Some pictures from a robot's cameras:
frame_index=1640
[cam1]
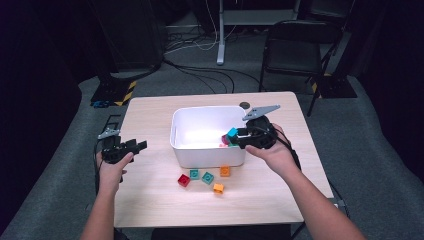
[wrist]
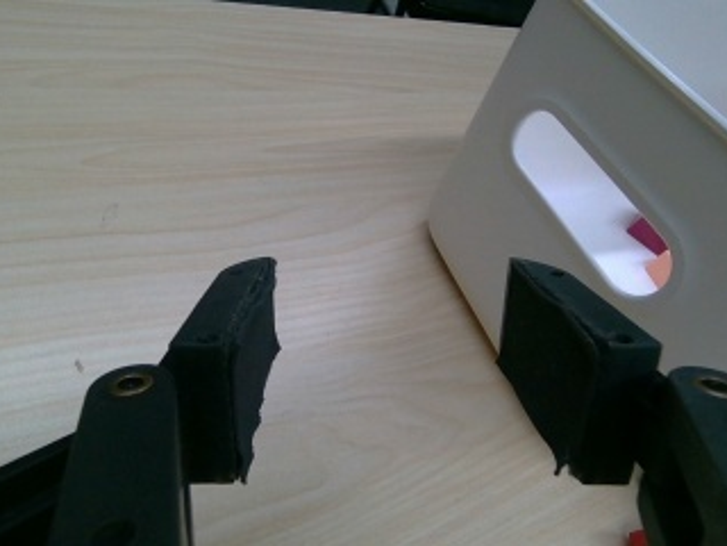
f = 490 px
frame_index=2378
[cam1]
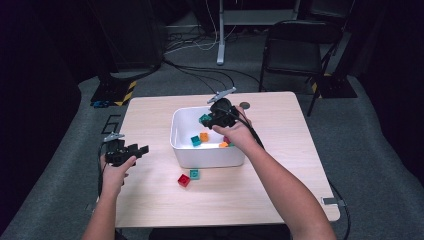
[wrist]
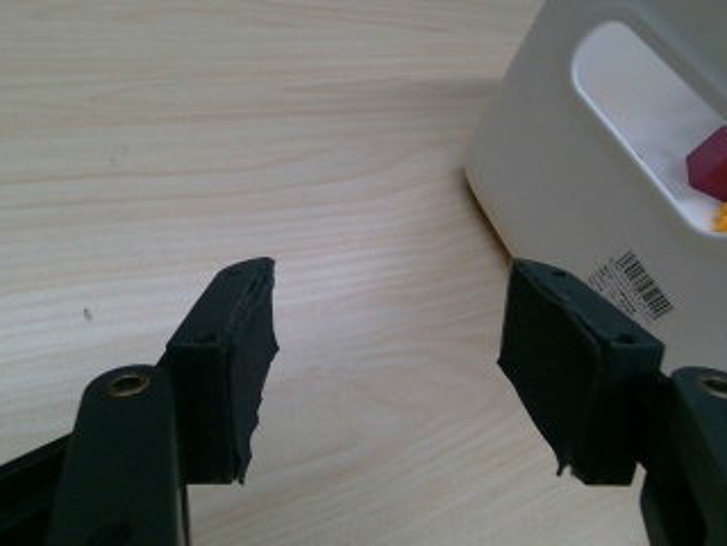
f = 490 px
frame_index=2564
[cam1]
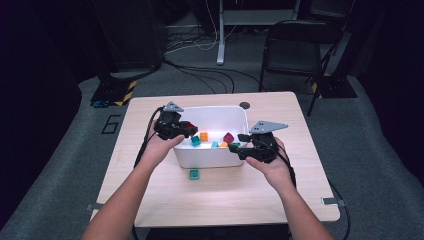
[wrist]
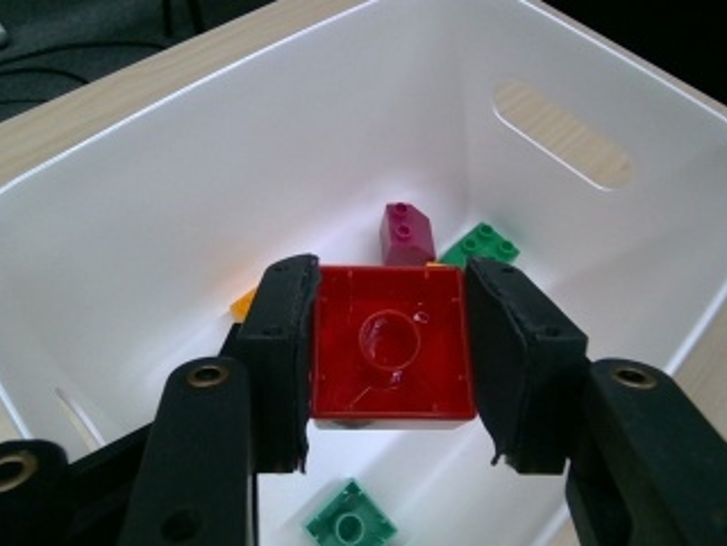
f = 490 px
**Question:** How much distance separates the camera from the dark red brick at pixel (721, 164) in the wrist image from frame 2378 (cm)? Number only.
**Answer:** 30.7

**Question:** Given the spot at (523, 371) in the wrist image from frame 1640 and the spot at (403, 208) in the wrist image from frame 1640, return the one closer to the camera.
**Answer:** spot at (523, 371) in the wrist image from frame 1640

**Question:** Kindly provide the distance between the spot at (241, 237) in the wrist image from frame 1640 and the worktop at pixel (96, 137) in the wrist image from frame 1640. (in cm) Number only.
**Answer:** 10.1

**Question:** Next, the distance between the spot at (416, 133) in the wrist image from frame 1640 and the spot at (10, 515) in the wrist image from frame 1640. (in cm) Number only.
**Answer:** 33.8

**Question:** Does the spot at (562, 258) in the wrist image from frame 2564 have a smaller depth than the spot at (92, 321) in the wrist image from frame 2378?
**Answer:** No

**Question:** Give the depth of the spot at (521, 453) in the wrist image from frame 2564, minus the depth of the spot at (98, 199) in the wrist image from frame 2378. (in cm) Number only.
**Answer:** -12.7

